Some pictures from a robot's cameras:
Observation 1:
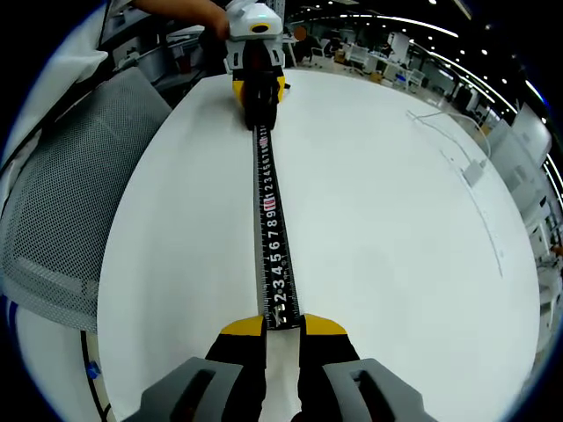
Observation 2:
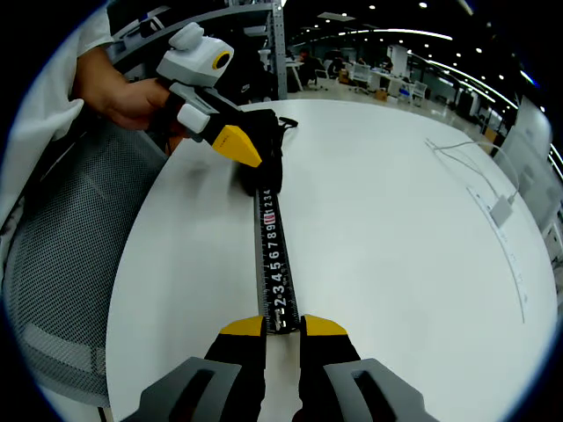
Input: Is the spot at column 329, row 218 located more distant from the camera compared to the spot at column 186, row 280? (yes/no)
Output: yes
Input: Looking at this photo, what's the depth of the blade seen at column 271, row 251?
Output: 0.153 m
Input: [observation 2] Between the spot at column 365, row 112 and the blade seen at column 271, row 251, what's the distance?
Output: 0.411 m
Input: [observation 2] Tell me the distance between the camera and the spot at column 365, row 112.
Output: 0.360 m
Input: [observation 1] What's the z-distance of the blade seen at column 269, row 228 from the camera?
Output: 0.155 m
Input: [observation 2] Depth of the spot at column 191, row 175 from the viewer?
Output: 0.242 m
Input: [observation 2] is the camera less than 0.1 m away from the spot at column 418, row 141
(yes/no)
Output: no
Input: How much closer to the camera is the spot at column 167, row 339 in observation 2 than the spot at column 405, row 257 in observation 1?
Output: 0.035 m
